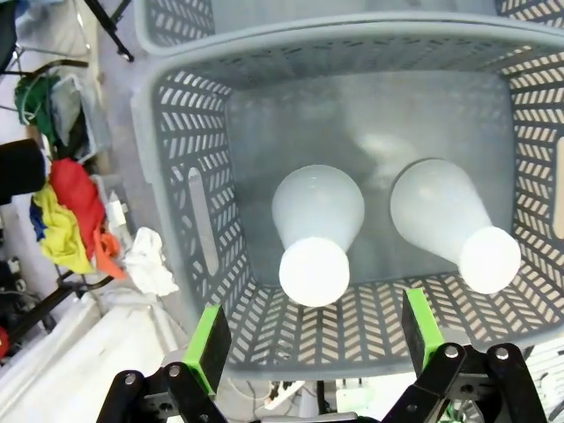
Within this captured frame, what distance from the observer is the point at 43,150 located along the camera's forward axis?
111.0 centimetres

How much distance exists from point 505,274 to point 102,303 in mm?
1803

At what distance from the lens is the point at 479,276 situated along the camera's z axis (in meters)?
0.156

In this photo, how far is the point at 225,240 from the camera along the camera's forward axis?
10.69 inches

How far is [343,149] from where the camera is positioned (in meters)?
0.281

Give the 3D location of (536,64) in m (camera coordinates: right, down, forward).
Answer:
(0.204, -0.123, 0.178)

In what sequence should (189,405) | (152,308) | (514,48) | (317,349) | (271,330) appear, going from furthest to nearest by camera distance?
(152,308)
(271,330)
(317,349)
(514,48)
(189,405)

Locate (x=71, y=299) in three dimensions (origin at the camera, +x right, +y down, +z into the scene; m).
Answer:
(-1.251, 0.486, 1.554)

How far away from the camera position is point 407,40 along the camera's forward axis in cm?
16.0

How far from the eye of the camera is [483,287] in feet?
0.519

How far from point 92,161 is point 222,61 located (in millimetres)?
1283

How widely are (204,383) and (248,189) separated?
22.0cm

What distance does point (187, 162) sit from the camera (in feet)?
0.711

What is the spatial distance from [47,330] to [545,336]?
237.0cm

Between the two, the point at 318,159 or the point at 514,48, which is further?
the point at 318,159

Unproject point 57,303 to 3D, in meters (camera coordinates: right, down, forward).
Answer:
(-1.097, 0.421, 1.238)

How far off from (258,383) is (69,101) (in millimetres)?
1606

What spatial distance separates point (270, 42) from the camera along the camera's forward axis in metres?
0.156

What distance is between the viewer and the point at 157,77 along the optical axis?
0.548ft

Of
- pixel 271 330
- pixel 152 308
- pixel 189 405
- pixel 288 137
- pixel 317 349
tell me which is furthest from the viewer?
pixel 152 308

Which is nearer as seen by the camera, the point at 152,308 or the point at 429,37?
the point at 429,37

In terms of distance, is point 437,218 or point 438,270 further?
point 438,270

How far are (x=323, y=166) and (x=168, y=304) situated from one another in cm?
140.4
